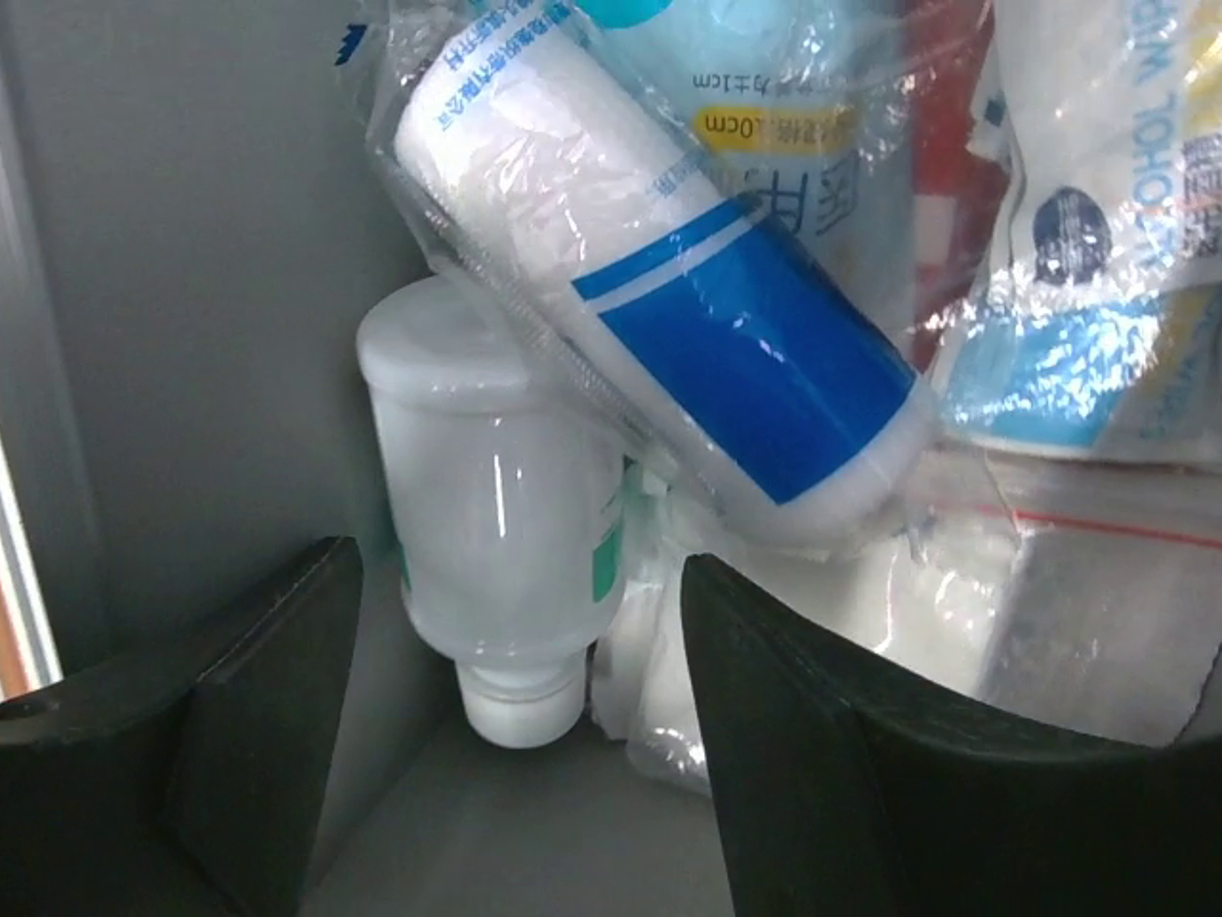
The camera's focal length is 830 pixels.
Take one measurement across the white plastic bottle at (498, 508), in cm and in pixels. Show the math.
True span ≈ 4.0 cm
Edge pixels: (398, 528), (619, 485)
Apparent span = √((619 - 398)² + (528 - 485)²) = 225 px
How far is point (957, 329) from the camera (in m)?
0.119
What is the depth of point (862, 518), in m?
0.110
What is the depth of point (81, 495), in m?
0.097
